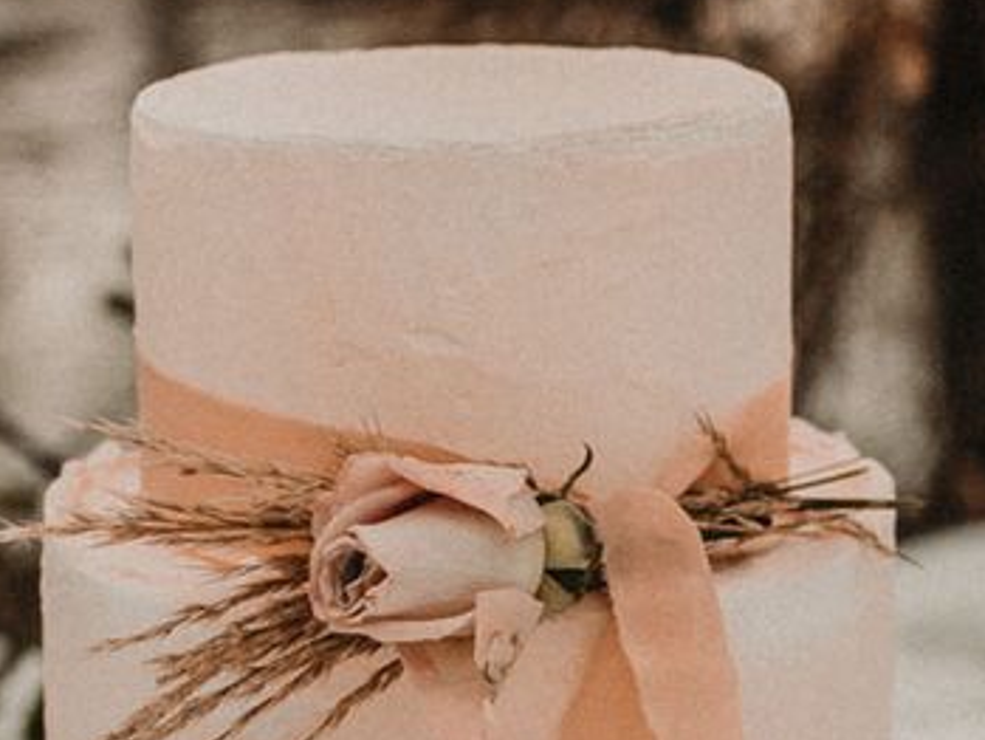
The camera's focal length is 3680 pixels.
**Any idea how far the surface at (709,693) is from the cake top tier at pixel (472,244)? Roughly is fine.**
12 cm.

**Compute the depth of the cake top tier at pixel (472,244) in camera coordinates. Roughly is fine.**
85 cm.

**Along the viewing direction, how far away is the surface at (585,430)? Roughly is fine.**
87 cm.

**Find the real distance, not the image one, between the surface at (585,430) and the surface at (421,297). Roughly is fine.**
5 cm.

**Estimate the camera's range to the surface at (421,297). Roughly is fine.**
85 cm.

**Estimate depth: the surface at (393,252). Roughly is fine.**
85 cm.

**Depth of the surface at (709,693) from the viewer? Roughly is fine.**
85 cm.

